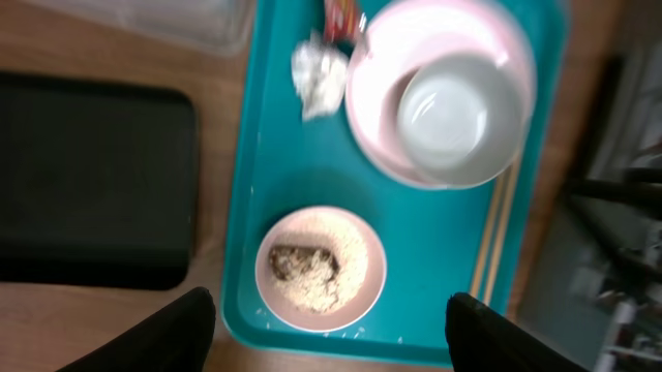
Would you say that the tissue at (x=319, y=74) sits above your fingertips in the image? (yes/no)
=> yes
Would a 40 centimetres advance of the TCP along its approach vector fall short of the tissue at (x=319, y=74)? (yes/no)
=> no
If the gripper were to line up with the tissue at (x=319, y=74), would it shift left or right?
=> left
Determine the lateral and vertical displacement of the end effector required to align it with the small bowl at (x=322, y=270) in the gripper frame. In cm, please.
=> left: 0.9 centimetres and down: 14.5 centimetres
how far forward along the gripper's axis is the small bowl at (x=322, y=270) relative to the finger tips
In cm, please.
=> 18.9 centimetres
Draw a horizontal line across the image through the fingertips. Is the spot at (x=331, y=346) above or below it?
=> below
